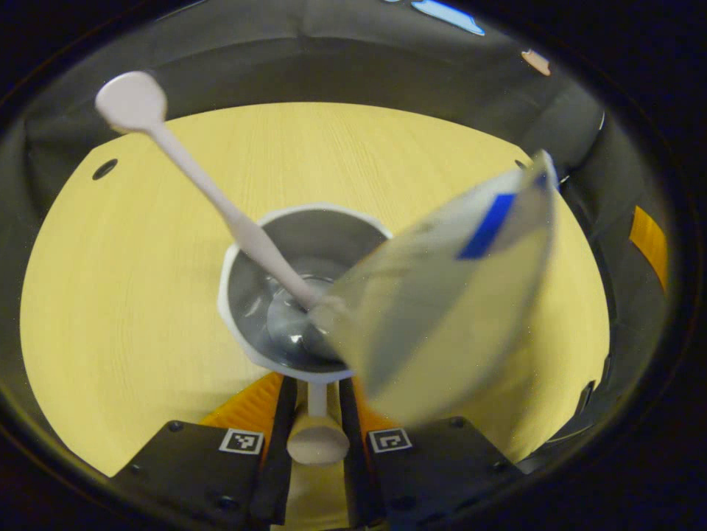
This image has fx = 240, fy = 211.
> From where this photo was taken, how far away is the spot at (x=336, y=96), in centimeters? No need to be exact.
That's 38 cm.
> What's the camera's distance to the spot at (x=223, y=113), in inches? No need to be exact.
Maybe 12 in.
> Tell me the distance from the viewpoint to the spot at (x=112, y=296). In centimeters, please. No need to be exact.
The spot at (x=112, y=296) sits about 14 cm away.
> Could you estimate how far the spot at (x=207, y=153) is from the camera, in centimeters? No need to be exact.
Close to 24 cm.
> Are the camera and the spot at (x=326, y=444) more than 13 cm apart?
no
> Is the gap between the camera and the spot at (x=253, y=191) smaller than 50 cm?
yes
